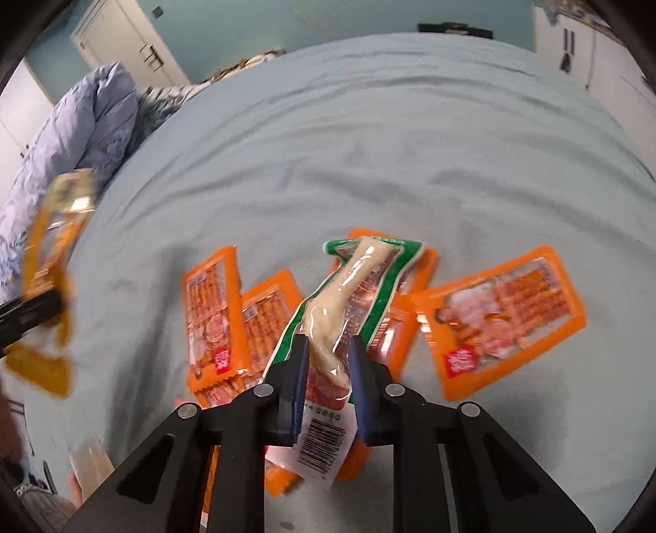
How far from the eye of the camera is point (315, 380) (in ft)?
0.397

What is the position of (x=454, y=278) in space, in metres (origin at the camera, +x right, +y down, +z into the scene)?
(0.088, 0.001, 0.163)

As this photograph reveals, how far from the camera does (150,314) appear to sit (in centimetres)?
24.5

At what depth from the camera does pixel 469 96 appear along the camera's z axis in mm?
260

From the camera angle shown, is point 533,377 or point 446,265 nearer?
point 533,377

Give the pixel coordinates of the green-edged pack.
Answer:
[351, 294]

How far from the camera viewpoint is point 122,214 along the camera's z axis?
409mm

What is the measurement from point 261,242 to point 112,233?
1.378 ft

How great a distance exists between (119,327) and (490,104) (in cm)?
59.6

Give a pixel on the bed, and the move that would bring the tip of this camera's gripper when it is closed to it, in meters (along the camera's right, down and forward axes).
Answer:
(369, 144), offset (0.046, -0.184, 0.128)

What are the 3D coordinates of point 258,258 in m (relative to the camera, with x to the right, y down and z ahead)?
(-0.062, -0.016, 0.224)

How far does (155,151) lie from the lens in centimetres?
52.6

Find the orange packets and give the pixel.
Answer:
(212,310)

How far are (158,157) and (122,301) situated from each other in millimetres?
415

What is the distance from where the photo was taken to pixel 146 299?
25.9cm

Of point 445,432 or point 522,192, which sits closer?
point 445,432

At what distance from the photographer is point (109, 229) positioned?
40.7cm

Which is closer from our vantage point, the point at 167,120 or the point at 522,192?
the point at 522,192

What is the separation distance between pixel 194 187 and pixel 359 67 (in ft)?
1.334

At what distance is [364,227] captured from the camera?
207 millimetres
